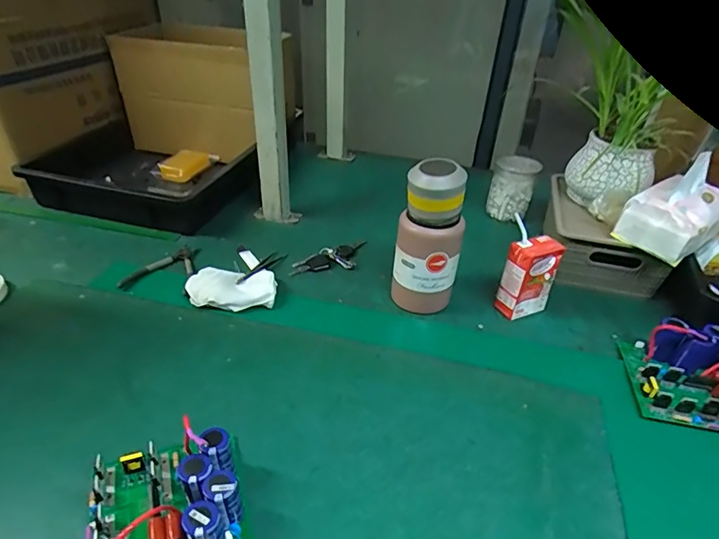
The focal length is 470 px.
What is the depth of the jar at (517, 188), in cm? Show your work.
Edges: (522, 156), (499, 221)
Actual span ≈ 13.5 cm
Span in pixels = √((522 − 499)² + (221 − 156)²) = 69 px
Depth = focal length × actual span / span in pixels = 470 × 13.5 / 69 = 92.0 cm
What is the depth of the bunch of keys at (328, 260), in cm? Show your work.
Edges: (290, 273), (366, 242)
Actual span ≈ 13.8 cm
Span in pixels = √((366 − 290)² + (273 − 242)²) = 82 px
Depth = focal length × actual span / span in pixels = 470 × 13.8 / 82 = 79.1 cm
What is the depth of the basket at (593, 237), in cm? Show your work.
Edges: (550, 177), (667, 276)
Actual span ≈ 25.4 cm
Span in pixels = √((667 − 550)² + (276 − 177)²) = 153 px
Depth = focal length × actual span / span in pixels = 470 × 25.4 / 153 = 78.0 cm
